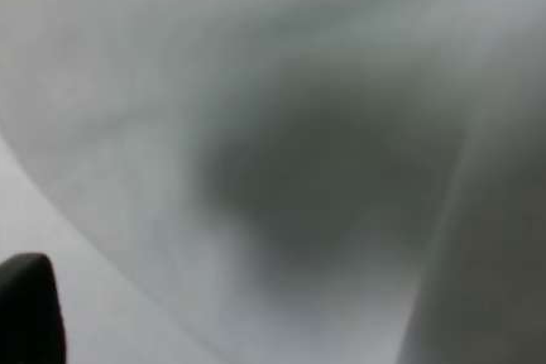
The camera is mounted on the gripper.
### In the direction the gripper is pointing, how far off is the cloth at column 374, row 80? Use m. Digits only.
0.082

